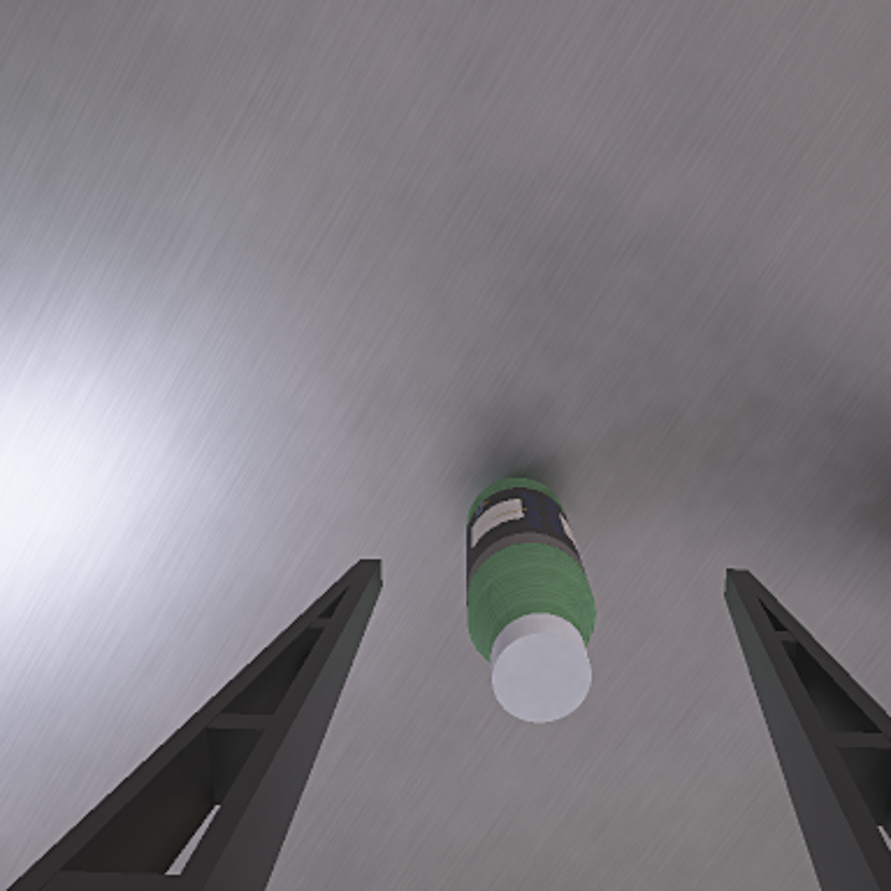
Query: Measure the sideways offset of the bottle from the jaws. (Unit: centimeters)
Result: Probably 0.9 centimeters left.
Query: The gripper must shift which way to line up with point column 158, row 10, left or right?
Result: I'd say left.
Query: Robot, how far forward along the gripper's axis is the bottle from your fingertips? (Unit: centimeters)
Result: Still 11.1 centimeters.
Query: In the wrist cam view, is point column 158, row 10 up or down from where the gripper points, and by how much? (Unit: centimeters)
Result: You need 12.6 centimeters up.
Query: What is the two-direction offset between the gripper axis and point column 882, row 634? (Unit: centimeters)
Result: You'd go 15.8 centimeters right and 14.7 centimeters down.
Query: In the direction the gripper is pointing, how far off is point column 158, row 10? (Unit: centimeters)
Result: Still 22.0 centimeters.
